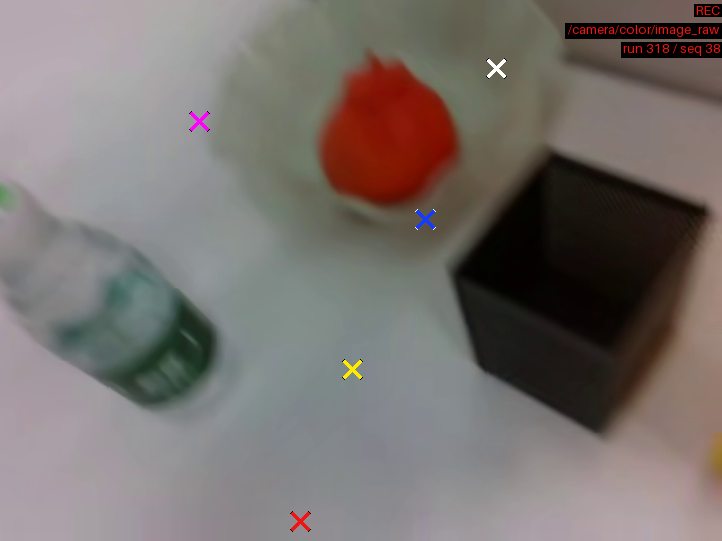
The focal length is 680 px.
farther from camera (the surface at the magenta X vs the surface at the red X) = The surface at the magenta X.
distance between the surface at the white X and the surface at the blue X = 125 mm.
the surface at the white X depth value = 474 mm.
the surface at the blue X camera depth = 436 mm.
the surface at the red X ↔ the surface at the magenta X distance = 332 mm.
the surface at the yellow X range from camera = 387 mm.
